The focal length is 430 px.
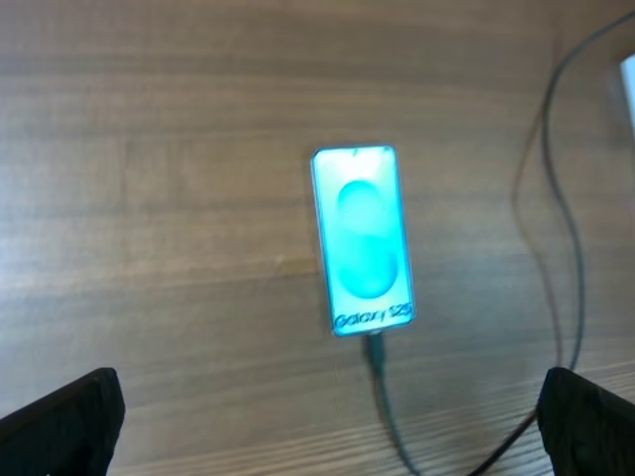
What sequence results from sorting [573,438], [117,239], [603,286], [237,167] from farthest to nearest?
[603,286] > [237,167] > [117,239] > [573,438]

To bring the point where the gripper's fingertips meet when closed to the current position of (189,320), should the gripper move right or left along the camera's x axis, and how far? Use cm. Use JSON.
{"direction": "left", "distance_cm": 9.3}

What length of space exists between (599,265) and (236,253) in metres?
0.357

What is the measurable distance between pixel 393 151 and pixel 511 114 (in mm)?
135

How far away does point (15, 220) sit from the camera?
0.282 meters

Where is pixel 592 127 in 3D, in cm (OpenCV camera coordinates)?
(27.8, -11.2, 42.0)

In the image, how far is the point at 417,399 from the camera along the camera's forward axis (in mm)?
354

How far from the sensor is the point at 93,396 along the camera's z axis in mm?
85

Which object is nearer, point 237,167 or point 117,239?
point 117,239

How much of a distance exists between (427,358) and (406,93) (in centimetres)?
22.7

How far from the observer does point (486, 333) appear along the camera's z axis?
0.375 m

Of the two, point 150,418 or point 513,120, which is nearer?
point 150,418

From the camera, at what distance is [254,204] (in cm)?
32.4

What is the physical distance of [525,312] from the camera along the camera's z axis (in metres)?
0.388

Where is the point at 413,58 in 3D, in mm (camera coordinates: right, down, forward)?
(83, -155, 367)

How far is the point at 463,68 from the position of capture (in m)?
0.381

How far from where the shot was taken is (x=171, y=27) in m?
0.313

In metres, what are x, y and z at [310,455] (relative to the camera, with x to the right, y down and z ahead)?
(-0.005, 0.167, 0.327)

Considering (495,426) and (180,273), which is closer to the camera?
(180,273)

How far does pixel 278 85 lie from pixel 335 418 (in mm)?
263

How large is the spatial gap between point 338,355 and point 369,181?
0.139 meters

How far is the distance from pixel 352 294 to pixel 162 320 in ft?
0.459

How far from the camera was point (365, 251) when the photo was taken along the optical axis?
33.9 cm

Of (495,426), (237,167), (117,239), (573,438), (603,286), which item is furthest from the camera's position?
(603,286)

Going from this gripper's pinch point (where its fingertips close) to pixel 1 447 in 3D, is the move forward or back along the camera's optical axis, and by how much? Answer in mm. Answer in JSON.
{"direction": "back", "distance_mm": 33}

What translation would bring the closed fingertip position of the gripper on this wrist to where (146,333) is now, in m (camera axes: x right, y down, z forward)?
(-0.121, 0.032, 0.205)

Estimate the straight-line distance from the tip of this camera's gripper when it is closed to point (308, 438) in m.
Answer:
0.262
